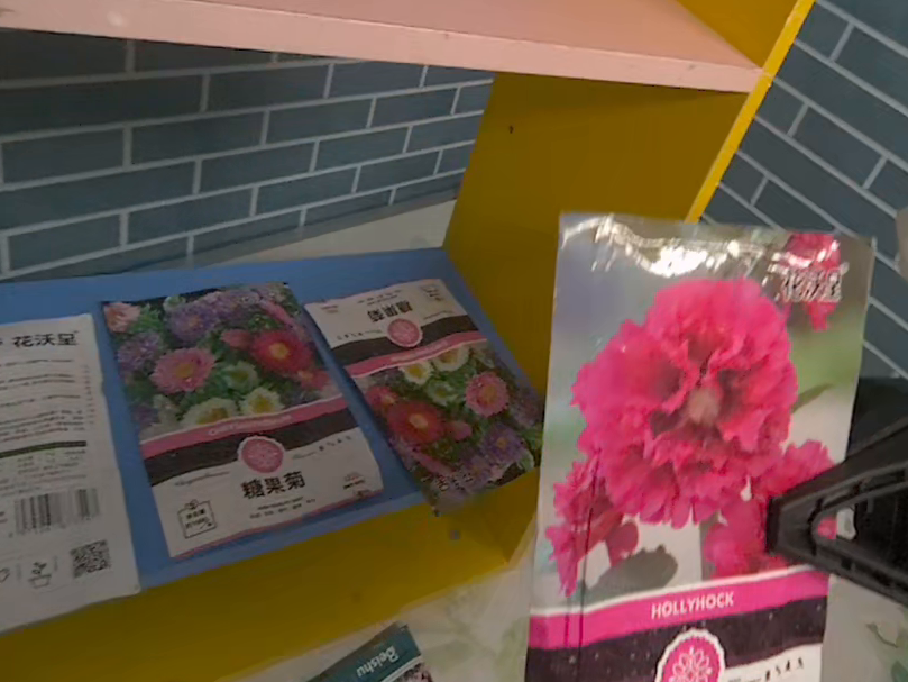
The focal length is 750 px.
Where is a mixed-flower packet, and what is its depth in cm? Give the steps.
Pixel: (458, 409)
Edges: (382, 289), (503, 482)
Size in the image = √((503 - 382)² + (482 - 289)²) = 228 px
Physical size ≈ 16.1 cm
Depth = focal length × physical size / size in the image = 750 × 16.1 / 228 = 53.0 cm
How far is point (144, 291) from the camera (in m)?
0.470
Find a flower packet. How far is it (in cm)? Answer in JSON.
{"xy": [705, 320], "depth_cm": 22.3}
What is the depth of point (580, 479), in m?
0.215
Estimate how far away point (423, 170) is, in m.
0.926
